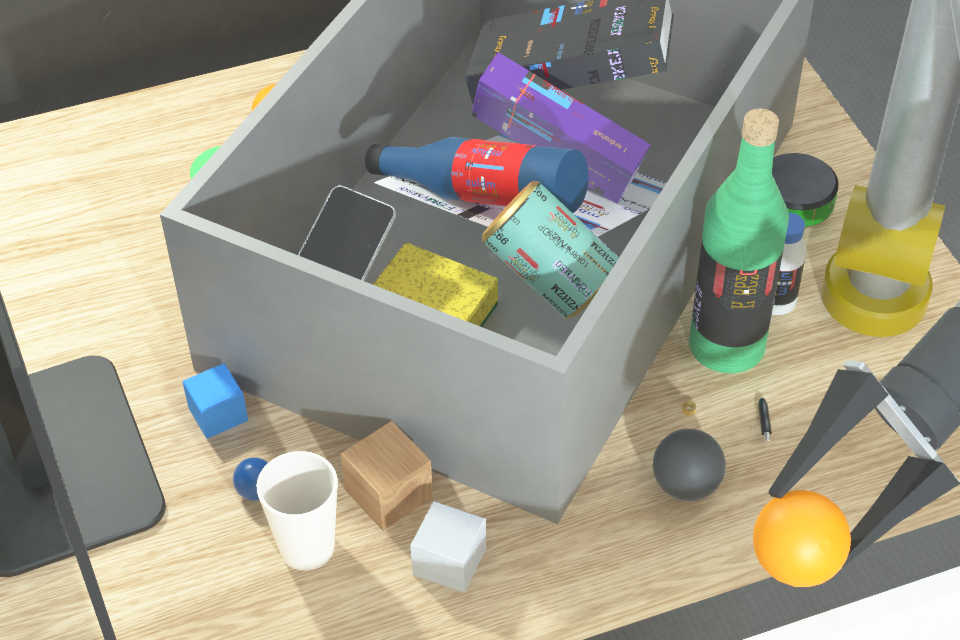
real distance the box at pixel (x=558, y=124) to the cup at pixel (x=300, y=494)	0.44 m
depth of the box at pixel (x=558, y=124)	1.66 m
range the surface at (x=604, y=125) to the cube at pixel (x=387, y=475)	0.41 m
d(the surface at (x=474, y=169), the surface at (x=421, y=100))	0.35 m
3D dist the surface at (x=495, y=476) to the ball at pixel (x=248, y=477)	0.23 m
